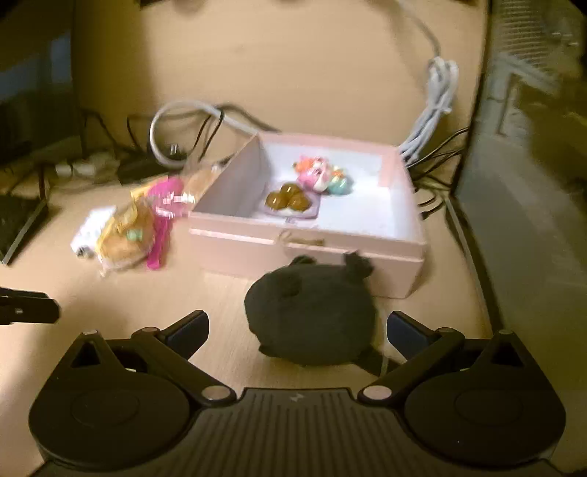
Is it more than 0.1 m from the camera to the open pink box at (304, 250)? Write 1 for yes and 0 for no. 1
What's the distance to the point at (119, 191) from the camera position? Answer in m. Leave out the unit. 0.388
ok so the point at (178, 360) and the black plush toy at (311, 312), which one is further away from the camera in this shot black plush toy at (311, 312)
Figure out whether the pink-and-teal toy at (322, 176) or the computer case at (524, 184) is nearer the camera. computer case
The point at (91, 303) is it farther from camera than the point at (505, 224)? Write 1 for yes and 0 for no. 1
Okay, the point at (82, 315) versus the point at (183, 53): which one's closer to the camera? point at (82, 315)
